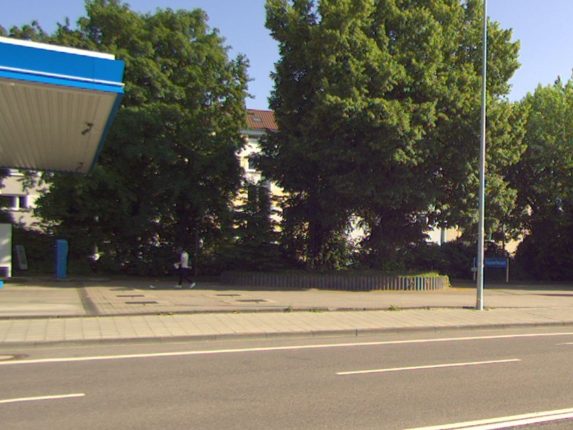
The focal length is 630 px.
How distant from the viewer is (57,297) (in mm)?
18865

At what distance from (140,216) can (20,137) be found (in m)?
13.2

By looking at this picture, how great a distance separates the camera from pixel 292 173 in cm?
3231

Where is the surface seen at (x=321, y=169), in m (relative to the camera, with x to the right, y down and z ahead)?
(1.96, -2.35, 34.10)

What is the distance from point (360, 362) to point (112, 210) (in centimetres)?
3074

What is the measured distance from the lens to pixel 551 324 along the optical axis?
45.2 ft

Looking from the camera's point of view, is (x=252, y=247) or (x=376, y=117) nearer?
(x=376, y=117)

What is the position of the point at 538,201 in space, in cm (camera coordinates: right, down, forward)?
(1893, -110, 4474)

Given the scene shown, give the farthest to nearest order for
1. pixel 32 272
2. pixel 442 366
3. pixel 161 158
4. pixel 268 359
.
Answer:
pixel 161 158
pixel 32 272
pixel 268 359
pixel 442 366

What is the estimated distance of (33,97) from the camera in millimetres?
16787

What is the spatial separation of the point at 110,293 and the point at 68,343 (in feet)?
32.2

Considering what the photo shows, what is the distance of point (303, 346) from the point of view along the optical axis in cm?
1009

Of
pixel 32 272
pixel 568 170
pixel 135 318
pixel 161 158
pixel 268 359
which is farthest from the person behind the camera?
pixel 568 170

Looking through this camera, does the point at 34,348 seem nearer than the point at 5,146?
Yes

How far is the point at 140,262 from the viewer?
37719mm

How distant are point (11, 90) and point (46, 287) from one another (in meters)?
8.83

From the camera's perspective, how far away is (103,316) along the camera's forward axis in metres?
13.7

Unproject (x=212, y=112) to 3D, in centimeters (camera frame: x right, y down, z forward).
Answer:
(-412, -576, 3906)

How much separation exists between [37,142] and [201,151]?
43.1 feet

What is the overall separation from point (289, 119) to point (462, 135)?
1003 centimetres

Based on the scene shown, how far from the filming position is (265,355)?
920cm

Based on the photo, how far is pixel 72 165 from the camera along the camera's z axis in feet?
100

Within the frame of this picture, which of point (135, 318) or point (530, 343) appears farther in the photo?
point (135, 318)
